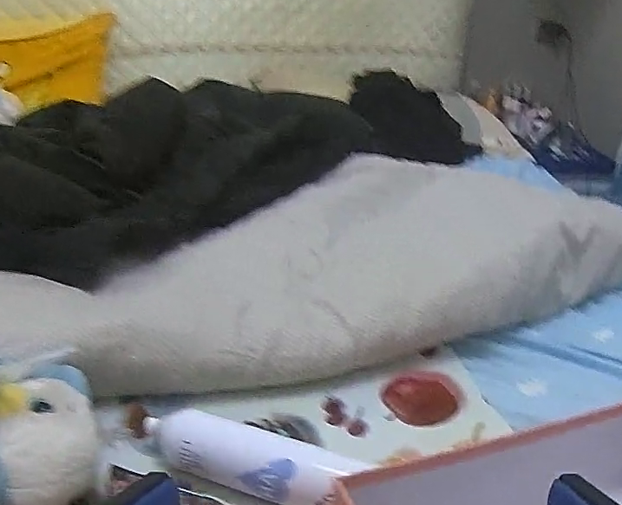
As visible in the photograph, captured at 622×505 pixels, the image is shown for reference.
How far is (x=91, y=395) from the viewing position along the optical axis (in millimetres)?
634

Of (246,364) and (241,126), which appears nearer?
(246,364)

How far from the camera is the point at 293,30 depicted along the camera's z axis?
1900 mm

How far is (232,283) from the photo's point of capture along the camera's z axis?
0.740m

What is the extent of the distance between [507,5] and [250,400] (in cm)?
188.1

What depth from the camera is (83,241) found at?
0.728 m

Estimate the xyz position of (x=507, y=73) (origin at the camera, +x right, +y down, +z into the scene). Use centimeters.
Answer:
(68.4, -65.3, 218.1)

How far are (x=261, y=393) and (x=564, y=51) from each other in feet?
6.334

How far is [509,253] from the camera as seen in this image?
81.3cm

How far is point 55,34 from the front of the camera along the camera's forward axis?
5.245 ft

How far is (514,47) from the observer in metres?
2.146

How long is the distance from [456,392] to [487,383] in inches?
1.87

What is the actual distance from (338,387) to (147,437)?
21.6cm

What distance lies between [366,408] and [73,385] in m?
0.304

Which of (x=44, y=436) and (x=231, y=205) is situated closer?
(x=44, y=436)

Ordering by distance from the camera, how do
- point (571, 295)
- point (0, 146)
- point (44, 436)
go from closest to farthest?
point (44, 436)
point (0, 146)
point (571, 295)

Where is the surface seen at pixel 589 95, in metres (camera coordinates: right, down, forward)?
(0.940, -0.564, 2.051)

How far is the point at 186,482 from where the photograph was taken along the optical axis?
0.560 m

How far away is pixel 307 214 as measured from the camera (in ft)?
2.881

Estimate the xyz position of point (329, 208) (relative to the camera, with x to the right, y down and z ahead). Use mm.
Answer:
(25, -61, 894)

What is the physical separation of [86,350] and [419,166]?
2.079ft

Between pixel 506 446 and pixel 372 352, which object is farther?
pixel 372 352

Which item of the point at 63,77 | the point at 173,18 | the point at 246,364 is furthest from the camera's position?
the point at 173,18
